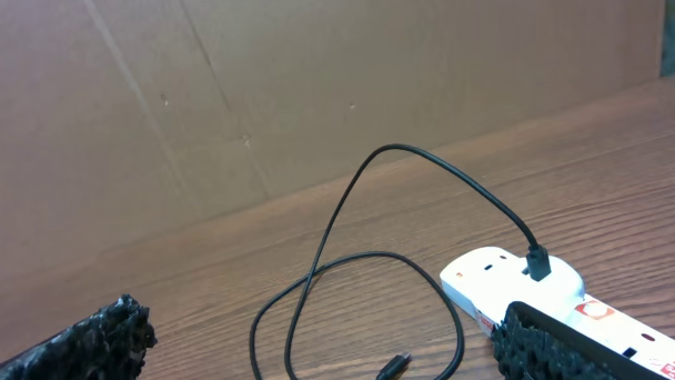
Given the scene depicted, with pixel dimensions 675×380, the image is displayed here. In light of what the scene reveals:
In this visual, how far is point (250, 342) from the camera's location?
1.168 feet

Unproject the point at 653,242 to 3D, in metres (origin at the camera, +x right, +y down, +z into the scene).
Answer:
(0.268, 0.045, 0.310)

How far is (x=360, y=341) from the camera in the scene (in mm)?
318

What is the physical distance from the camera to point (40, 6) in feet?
1.74

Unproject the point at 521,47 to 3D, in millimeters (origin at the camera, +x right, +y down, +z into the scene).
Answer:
(281, -218, 551)

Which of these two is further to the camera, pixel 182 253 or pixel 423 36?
pixel 182 253

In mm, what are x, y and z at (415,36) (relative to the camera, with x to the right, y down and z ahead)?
(118, -233, 544)

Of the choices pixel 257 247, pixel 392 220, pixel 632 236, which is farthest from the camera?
pixel 257 247

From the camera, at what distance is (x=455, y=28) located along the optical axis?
0.54m

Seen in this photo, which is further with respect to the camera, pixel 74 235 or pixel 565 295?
pixel 74 235

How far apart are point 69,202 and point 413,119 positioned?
2.144 feet

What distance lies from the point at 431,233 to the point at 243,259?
0.852ft

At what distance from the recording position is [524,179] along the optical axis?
45.4cm

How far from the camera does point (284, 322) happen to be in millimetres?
368

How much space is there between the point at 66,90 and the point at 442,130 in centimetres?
63.1

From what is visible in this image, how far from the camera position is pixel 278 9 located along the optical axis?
1.736ft

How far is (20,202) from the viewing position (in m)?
0.67

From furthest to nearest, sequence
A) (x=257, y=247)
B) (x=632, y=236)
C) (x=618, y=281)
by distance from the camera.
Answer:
1. (x=257, y=247)
2. (x=632, y=236)
3. (x=618, y=281)

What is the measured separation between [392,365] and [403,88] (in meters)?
0.43

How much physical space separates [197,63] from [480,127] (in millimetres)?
473

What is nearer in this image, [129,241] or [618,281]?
[618,281]

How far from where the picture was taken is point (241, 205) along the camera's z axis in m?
0.67

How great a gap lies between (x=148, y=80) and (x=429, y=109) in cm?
46.0
